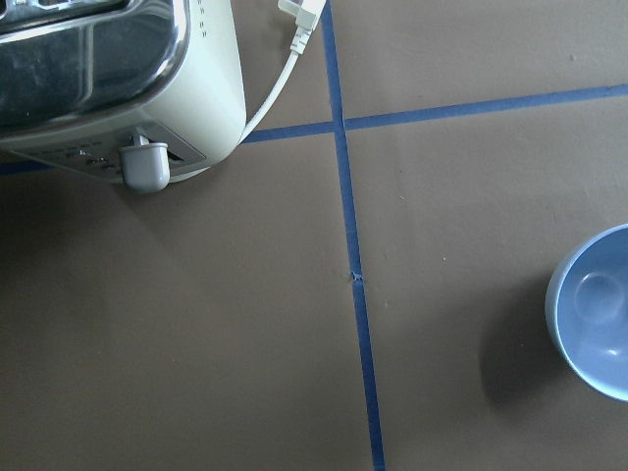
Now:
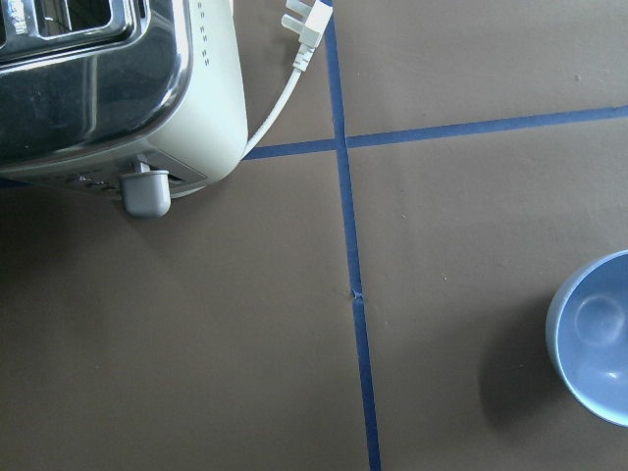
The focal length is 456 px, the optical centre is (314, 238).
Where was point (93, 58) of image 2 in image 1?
[91, 26]
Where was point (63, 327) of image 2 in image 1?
[63, 312]
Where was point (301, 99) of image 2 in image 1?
[299, 82]
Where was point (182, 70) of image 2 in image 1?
[178, 40]
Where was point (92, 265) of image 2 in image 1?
[92, 250]
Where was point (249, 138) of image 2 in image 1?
[248, 121]
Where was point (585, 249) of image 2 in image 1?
[583, 228]
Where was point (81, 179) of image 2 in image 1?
[81, 153]
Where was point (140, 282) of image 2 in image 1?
[140, 266]
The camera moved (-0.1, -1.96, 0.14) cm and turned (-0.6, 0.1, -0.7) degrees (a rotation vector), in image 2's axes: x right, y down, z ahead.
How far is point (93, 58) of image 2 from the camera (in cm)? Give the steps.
In image 1: (91, 26)
Lens distortion: small
Corrected for the turn = (91, 26) rotated by (0.6, -0.1, 0.7) degrees = (92, 17)
Shift in y = 17 - 58 = -41 px
Pixels from centre = 17 - 238 = -221 px
Depth = (focal length * move down - pixels from centre * move ahead) / shift = (456 * (-1.96) - (-221) * 0.14) / (-41) = (-893.76 - (-30.94)) / (-41) = -862.82 / (-41) = 21.0 cm
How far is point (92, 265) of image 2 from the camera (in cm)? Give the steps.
In image 1: (92, 250)
Lens distortion: small
Corrected for the turn = (92, 250) rotated by (0.6, -0.1, 0.7) degrees = (91, 243)
Shift in y = 243 - 265 = -22 px
Pixels from centre = 243 - 238 = 5 px
Depth = (focal length * move down - pixels from centre * move ahead) / shift = (456 * (-1.96) - 5 * 0.14) / (-22) = (-893.76 - 0.7) / (-22) = -894.46 / (-22) = 40.7 cm
